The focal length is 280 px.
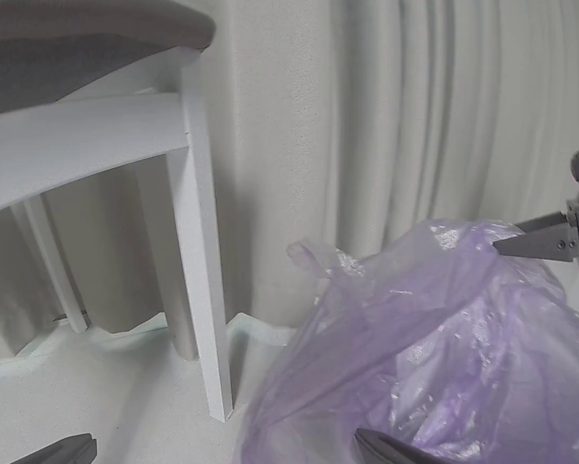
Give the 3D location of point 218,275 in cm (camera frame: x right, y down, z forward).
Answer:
(-6.5, 4.0, 25.3)

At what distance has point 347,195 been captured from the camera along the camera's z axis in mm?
493

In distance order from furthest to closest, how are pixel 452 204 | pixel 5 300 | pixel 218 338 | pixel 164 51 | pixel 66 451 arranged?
pixel 452 204, pixel 5 300, pixel 218 338, pixel 164 51, pixel 66 451

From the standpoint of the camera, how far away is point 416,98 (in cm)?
41.4

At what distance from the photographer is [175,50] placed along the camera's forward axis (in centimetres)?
16.5

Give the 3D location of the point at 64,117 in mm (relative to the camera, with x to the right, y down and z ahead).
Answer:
(-100, -61, 104)

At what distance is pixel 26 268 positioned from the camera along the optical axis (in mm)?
367

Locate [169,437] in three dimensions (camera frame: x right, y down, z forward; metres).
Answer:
(-0.151, 0.274, 0.284)

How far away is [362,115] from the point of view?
17.11 inches

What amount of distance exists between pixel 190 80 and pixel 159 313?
0.487 meters

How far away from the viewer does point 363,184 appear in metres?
0.465

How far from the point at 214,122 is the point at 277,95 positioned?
90mm

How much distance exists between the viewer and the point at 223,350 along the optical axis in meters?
0.285

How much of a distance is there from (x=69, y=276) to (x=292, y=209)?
423 millimetres

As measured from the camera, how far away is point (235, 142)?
1.336 feet

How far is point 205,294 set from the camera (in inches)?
9.63

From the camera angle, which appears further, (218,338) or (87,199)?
(87,199)

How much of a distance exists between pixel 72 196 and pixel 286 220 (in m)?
0.326

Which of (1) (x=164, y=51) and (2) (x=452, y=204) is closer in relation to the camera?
(1) (x=164, y=51)

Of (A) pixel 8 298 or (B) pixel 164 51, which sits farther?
(A) pixel 8 298

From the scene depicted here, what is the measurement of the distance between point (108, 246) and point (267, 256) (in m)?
0.261

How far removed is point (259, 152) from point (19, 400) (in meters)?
0.575

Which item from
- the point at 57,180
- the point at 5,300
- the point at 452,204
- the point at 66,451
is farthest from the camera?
the point at 452,204
